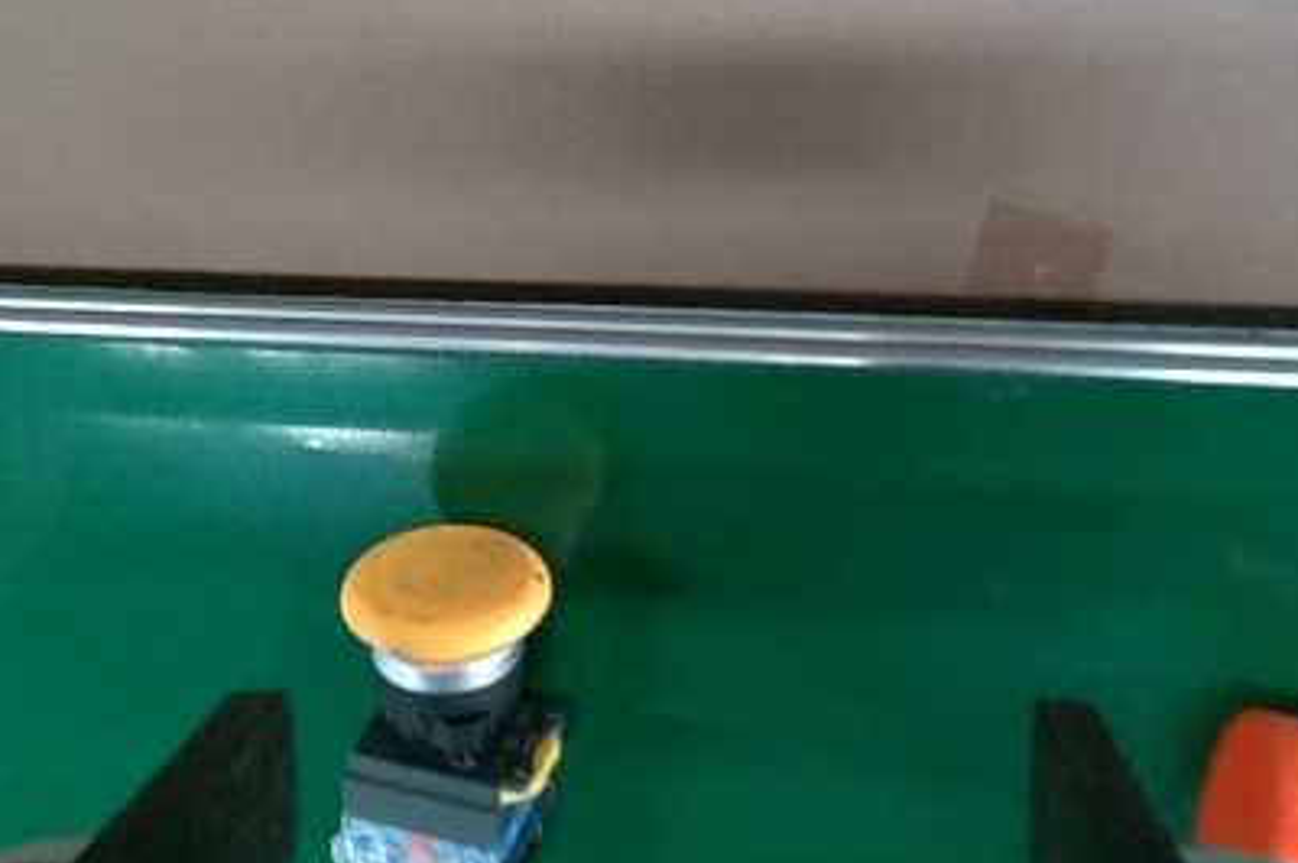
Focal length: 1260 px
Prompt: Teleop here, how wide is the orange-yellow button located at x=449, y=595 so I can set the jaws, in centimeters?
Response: 3.9 cm or so.

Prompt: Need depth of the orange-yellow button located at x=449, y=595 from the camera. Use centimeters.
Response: It's roughly 24.1 cm from the lens.

